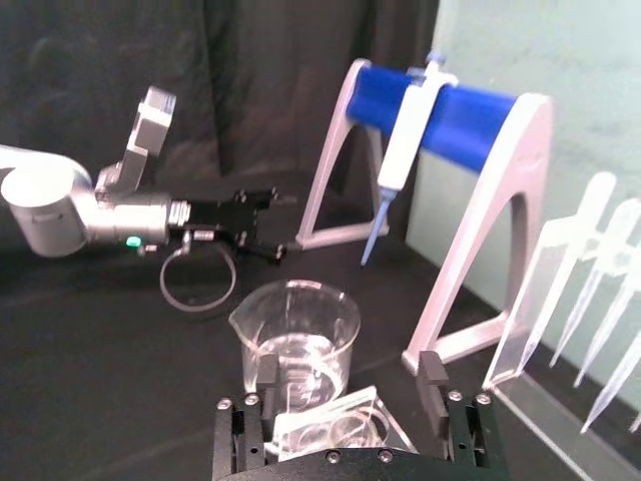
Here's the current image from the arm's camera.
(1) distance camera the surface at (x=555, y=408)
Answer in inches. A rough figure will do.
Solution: about 15 inches
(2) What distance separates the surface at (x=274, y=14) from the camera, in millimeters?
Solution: about 757 millimeters
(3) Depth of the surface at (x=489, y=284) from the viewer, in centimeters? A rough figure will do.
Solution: about 89 centimeters
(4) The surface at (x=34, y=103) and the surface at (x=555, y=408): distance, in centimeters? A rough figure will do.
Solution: about 87 centimeters
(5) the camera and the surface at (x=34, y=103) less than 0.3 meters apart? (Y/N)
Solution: N
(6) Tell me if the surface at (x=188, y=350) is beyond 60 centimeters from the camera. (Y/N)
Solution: N
